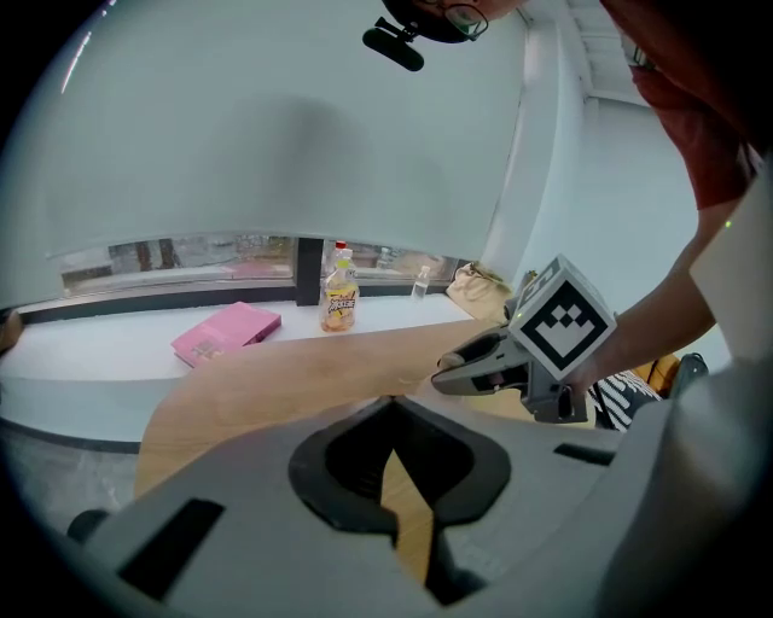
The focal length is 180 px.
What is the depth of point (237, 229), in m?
0.352
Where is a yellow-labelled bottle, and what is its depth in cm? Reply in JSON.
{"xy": [339, 295], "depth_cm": 46.0}
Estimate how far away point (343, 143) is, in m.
0.376
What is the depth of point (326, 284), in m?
0.451
